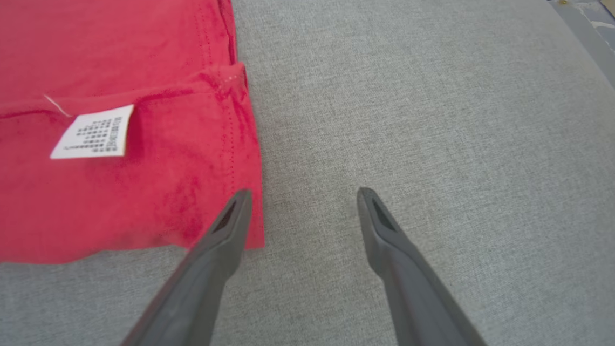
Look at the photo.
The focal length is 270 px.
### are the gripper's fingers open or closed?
open

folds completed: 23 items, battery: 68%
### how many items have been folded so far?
23 items

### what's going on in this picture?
two dark gripper fingers hover over a grey fabric-like surface, with a piece of red cloth with a white tag on the left.

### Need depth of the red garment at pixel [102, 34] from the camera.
16 centimetres

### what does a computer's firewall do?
blocks unwanted network traffic

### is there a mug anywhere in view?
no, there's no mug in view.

